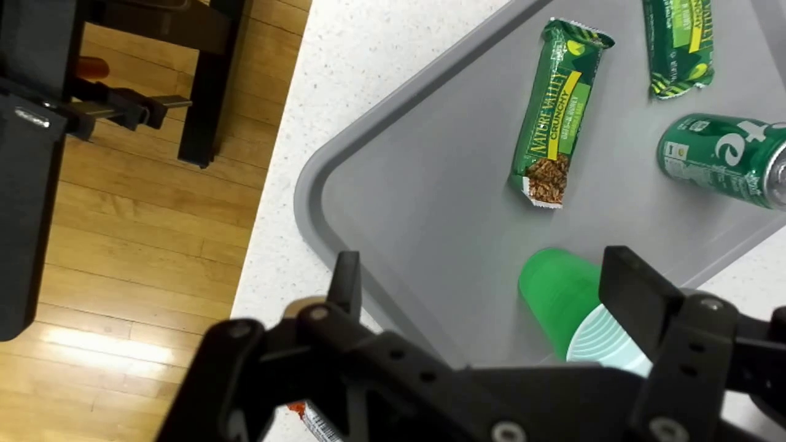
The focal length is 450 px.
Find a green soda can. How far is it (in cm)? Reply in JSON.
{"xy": [713, 157], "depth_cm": 32.0}
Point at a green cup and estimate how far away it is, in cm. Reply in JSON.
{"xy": [553, 291], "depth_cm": 33.8}
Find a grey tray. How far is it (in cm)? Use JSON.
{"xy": [418, 185], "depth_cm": 36.2}
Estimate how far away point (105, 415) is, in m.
1.341
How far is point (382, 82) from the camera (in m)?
0.338
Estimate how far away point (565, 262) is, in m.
0.363
